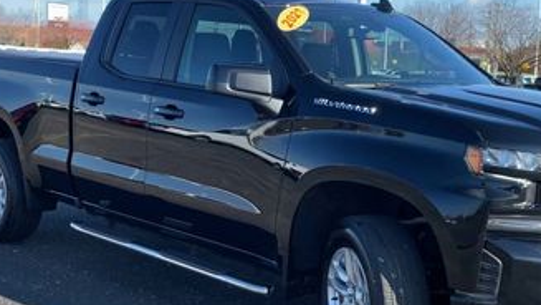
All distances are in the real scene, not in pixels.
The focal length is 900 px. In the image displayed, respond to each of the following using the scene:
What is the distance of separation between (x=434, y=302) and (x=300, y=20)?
69.9 inches

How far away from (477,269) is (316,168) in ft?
3.28

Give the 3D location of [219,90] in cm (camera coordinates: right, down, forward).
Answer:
(-27, -32, 474)

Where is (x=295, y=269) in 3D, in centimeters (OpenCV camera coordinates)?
(13, 62, 477)

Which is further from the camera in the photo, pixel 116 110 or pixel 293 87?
pixel 116 110

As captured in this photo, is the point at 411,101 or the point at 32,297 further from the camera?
the point at 32,297

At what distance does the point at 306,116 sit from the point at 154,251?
147 centimetres

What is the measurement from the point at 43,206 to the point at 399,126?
372 cm

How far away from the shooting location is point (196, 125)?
5189 mm

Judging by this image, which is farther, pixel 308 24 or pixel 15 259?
pixel 15 259

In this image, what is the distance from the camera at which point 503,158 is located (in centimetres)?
379

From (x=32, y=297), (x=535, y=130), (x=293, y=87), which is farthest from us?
(x=32, y=297)

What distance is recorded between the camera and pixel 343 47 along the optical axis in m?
5.13

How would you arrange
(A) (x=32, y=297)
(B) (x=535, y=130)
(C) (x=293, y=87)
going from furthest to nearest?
1. (A) (x=32, y=297)
2. (C) (x=293, y=87)
3. (B) (x=535, y=130)

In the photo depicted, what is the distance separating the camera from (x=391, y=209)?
4452 mm

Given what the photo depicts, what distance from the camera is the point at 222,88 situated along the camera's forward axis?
4.71m

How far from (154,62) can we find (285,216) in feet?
5.27

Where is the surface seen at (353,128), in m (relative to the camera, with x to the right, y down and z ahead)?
(0.40, -0.12, 4.34)

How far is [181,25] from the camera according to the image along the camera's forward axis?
5.66m

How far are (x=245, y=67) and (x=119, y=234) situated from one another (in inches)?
79.7

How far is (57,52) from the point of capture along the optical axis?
7295 mm

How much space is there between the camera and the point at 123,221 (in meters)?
5.99

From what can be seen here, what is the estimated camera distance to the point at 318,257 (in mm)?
4802
